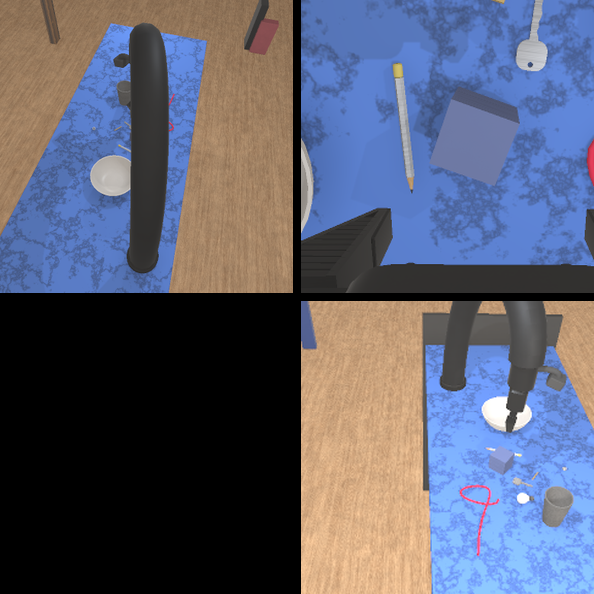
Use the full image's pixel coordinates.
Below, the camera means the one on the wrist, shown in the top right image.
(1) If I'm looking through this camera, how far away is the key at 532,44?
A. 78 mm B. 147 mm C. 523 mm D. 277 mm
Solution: D.
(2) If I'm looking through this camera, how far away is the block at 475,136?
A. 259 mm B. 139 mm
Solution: A.
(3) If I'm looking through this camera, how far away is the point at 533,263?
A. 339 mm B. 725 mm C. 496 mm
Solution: A.
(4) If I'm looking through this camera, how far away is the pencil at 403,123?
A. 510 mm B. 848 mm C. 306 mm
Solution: C.
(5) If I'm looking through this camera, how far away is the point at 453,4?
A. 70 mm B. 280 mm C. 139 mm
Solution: B.
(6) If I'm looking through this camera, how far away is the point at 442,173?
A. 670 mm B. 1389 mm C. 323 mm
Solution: C.
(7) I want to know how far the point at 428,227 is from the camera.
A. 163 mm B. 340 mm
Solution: B.
